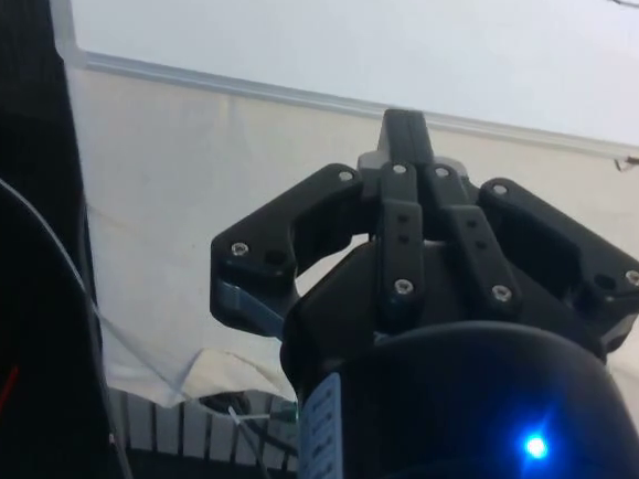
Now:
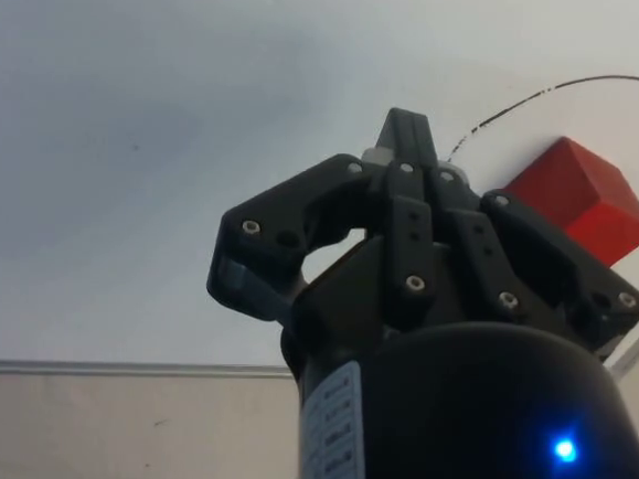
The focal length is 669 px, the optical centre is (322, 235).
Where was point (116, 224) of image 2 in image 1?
out of view
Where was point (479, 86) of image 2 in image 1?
out of view
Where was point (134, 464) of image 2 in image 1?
hidden
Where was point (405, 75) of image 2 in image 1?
out of view
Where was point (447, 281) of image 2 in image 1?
moved
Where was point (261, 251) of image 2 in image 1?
moved
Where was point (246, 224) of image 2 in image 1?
moved
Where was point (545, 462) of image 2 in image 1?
on the gripper
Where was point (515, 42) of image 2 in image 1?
out of view
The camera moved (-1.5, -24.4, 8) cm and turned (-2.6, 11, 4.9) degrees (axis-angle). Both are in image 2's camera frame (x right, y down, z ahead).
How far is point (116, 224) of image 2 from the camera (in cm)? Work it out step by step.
Same point in image 1: out of view, so can't triangulate
Depth by eye ≈ 37.8 cm
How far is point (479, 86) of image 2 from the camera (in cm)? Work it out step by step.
Same point in image 1: out of view, so can't triangulate
Depth by eye ≈ 33.9 cm
